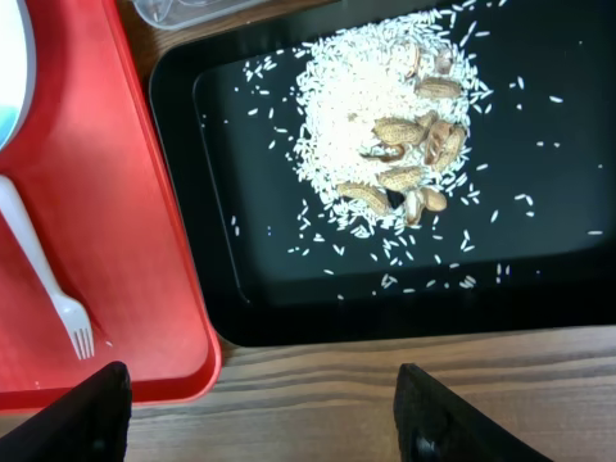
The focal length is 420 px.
**Question:** What is the depth gap between the gripper fingertips and the black tray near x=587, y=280, along the approach direction only in cm? Reply in plain English.
**Answer:** That'd be 13.9 cm.

**Question:** sideways offset the black tray vs gripper
In cm, please. Reply in plain English.
**Answer:** 19.2 cm right, more or less.

